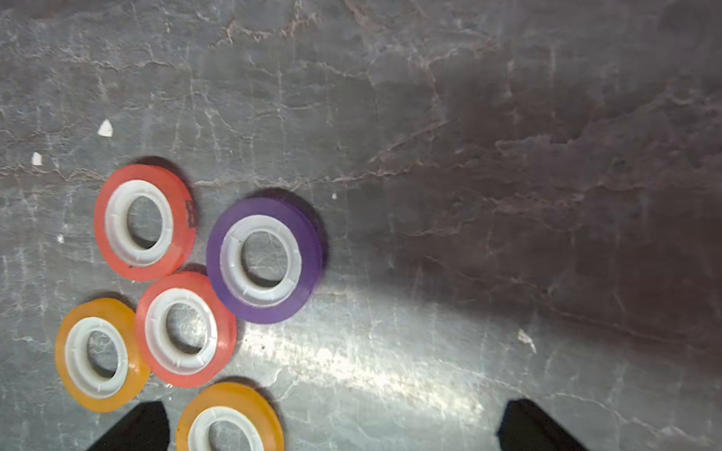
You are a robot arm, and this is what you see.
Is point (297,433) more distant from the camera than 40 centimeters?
no
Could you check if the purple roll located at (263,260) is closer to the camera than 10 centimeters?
no
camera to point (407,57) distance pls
15.9 centimeters
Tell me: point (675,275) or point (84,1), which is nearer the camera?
point (675,275)
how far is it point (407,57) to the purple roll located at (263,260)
10.7 centimeters
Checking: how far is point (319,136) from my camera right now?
16.8 centimeters
